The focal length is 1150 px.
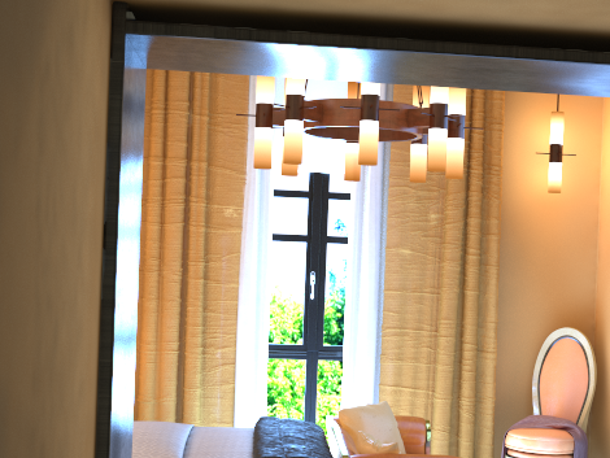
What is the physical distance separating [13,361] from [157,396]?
5.23m

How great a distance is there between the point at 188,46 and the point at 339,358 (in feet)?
15.2

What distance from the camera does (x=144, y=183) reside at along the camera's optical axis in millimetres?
7454

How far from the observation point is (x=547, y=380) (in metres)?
7.46

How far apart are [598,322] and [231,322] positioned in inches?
96.3

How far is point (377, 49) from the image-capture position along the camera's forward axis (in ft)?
11.1

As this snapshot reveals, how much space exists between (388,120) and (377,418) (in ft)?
6.32

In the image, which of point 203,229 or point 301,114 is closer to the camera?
point 301,114

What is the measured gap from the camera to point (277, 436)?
19.0 ft

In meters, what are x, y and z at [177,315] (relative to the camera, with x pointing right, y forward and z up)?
(-0.80, 7.36, -0.55)

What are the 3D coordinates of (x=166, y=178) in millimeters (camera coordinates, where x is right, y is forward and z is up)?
(-863, 7400, 315)

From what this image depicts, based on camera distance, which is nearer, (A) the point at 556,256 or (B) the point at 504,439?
(B) the point at 504,439

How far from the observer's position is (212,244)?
7.45 metres

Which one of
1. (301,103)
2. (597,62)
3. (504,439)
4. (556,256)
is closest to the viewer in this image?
(597,62)

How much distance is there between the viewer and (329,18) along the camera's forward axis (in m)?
3.43

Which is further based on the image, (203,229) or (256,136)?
(203,229)

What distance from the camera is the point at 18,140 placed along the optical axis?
2.20m

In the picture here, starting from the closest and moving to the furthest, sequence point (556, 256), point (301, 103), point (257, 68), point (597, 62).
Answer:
point (597, 62)
point (257, 68)
point (301, 103)
point (556, 256)

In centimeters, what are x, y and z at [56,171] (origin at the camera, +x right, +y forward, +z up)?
(-54, 259, 12)

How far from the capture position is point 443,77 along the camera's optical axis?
379cm

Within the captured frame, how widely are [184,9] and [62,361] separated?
1.19m

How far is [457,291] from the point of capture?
7427mm

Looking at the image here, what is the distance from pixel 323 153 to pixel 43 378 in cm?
547
